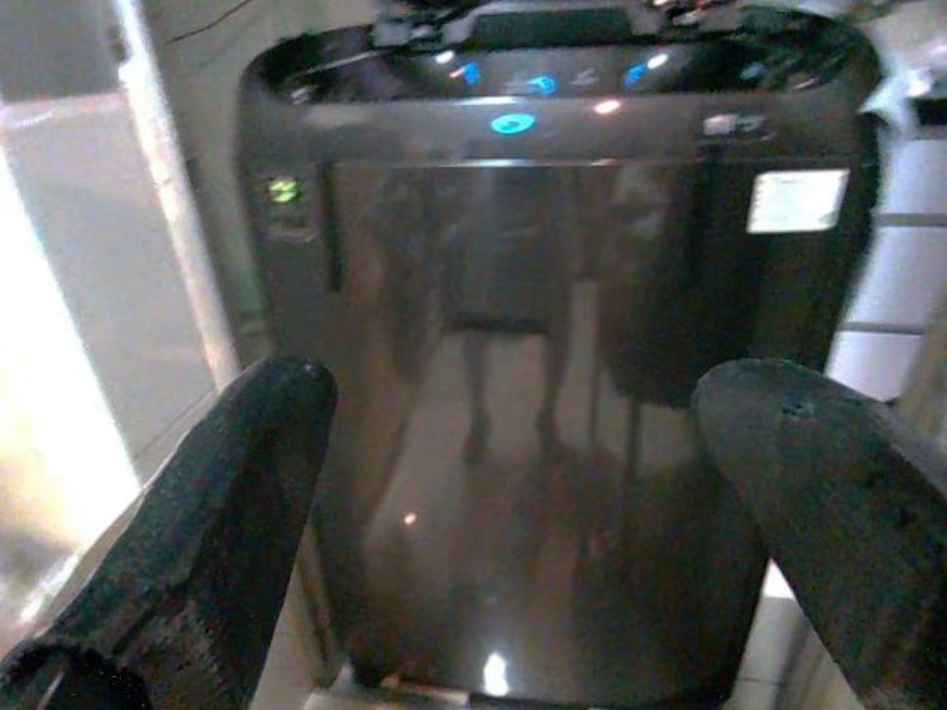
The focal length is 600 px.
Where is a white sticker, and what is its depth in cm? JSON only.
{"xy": [798, 200], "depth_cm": 44.7}
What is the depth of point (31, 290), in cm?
44.9
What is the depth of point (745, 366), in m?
0.094
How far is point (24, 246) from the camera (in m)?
0.433
